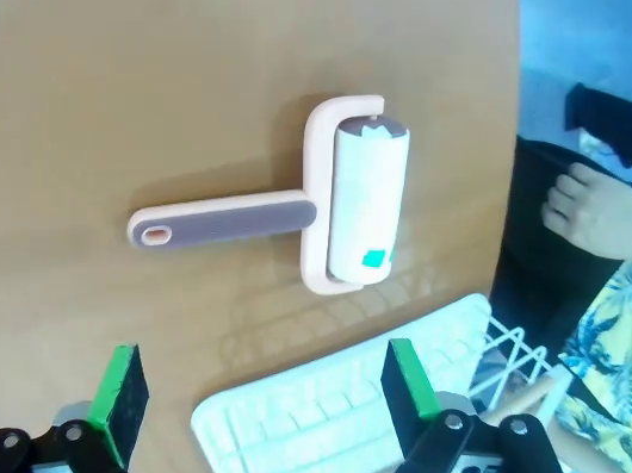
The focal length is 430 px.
How wide should I open the fingers to get around the roll located at (371, 143)?
A: 2.0 cm
B: 0.9 cm
C: 0.4 cm
D: 4.4 cm
D
How far from the lint roller located at (345, 211) is the roll located at (371, 143)?
A: 9.9 cm
B: 20.3 cm
C: 4.8 cm
C
The lint roller located at (345, 211) — depth?
A: 26.9 cm
B: 42.2 cm
C: 66.3 cm
D: 17.1 cm
A
